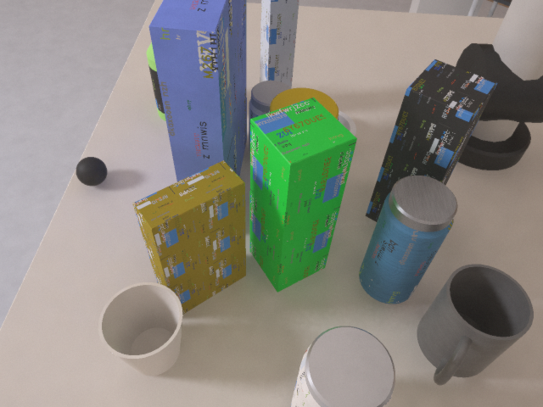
Estimate the distance from the camera to the spot at pixel [22, 10]. (in millimeters) No need to be exact. Just the number.
2464

Looking at this photo, is the box seen at [296, 188] or the spot at pixel [334, 3] farther from where the picture was taken?
spot at pixel [334, 3]

Distance from camera: which is greater, the jar seen at [406, 237] or the mug seen at [483, 310]?
mug

